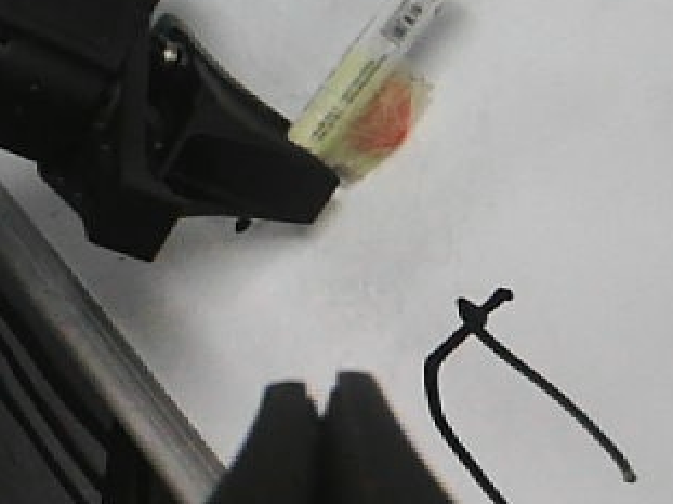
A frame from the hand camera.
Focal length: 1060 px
how far past the spot at pixel <16, 57> is the spot at pixel <174, 379>, depth-wise
Roughly is fine.
4 inches

What's the distance to the spot at pixel <483, 27> from the camera position? Roughly is fine.
14 inches

Give me the range from the camera to the spot at pixel <234, 102>. Roughly is fine.
13 inches

What's the z-distance of the spot at pixel <327, 308> from the camera? Roughly is fine.
15 inches

